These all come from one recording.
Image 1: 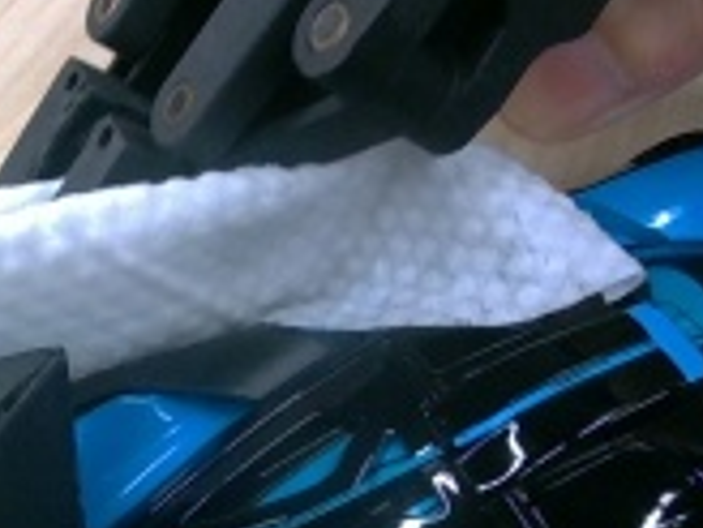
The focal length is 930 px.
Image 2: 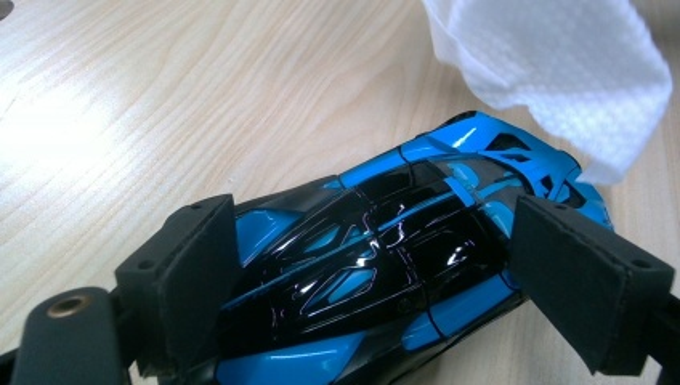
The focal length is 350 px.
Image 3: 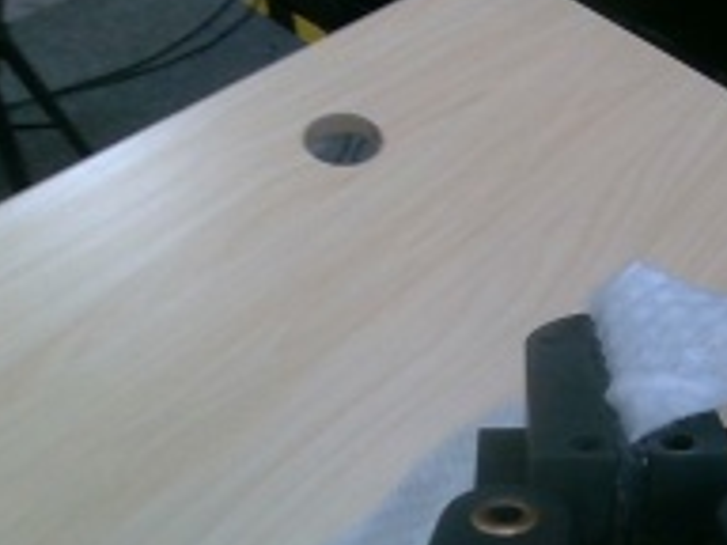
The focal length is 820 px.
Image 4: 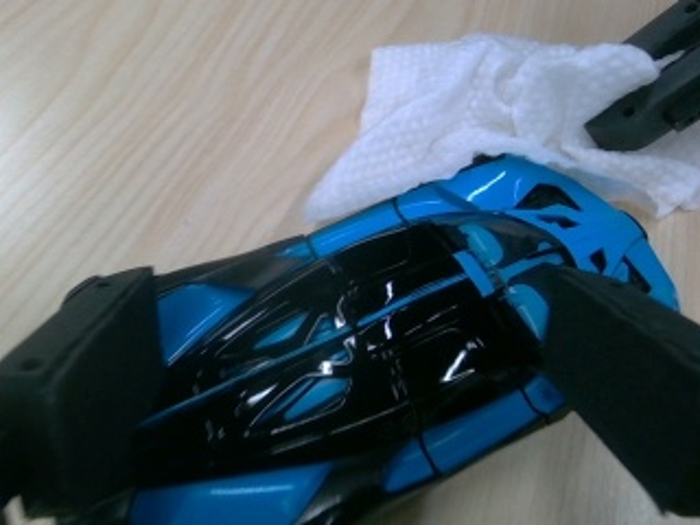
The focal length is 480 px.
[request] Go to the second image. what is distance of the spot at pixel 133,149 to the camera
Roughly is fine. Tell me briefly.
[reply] Roughly 16 centimetres from the viewpoint.
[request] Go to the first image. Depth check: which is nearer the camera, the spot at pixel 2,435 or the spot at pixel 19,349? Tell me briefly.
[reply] the spot at pixel 2,435
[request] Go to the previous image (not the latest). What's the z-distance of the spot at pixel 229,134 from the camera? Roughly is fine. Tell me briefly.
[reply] Depth: 54 centimetres.
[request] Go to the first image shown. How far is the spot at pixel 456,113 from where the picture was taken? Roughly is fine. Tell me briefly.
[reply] It's about 10 centimetres away.
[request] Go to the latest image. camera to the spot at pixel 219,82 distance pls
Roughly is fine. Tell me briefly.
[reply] Estimated at 18 centimetres.
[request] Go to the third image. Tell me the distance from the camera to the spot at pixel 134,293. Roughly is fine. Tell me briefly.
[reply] Roughly 46 centimetres.
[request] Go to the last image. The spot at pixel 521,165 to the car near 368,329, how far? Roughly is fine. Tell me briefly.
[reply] The distance is about 7 centimetres.
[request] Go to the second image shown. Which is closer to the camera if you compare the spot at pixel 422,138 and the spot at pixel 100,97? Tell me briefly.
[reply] Closer: the spot at pixel 422,138
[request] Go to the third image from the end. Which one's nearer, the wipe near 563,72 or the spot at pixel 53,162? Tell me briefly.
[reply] It looks like the wipe near 563,72 is nearer.
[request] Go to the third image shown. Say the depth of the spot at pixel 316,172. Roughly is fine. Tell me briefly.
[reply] 52 centimetres or so.
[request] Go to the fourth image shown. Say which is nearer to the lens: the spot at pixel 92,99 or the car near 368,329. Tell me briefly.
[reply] The car near 368,329 is nearer the lens.
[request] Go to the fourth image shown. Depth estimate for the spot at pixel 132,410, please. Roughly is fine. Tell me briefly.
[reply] Roughly 7 centimetres from the viewpoint.
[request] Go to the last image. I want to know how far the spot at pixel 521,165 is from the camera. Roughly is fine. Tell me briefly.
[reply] I'd estimate 13 centimetres.
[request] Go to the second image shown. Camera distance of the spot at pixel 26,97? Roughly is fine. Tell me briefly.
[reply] Roughly 18 centimetres from the viewpoint.
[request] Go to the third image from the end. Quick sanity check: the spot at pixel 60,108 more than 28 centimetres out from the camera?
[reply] Nope.
